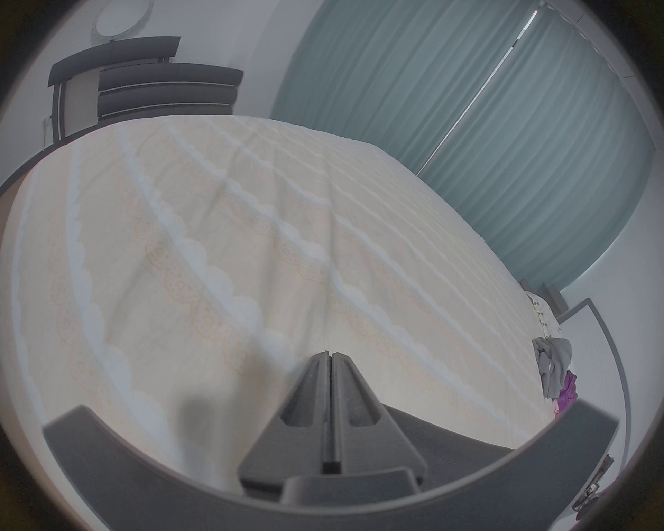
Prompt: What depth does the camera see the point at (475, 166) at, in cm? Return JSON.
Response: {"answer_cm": 96.7}

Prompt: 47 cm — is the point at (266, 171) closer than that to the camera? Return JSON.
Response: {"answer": true}

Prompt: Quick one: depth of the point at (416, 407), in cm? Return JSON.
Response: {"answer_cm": 10.6}

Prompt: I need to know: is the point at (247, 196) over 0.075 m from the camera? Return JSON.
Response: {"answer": true}

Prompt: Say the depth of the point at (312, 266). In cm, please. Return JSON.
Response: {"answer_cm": 14.4}

